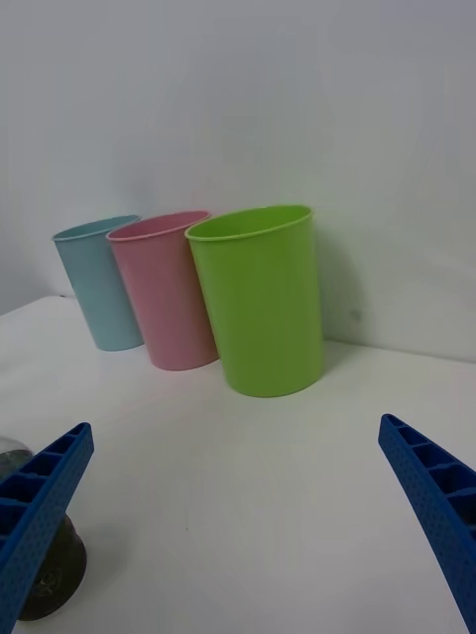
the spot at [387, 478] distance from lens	374 mm
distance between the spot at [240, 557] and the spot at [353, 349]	360 mm
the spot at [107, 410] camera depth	568 mm
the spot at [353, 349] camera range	599 mm
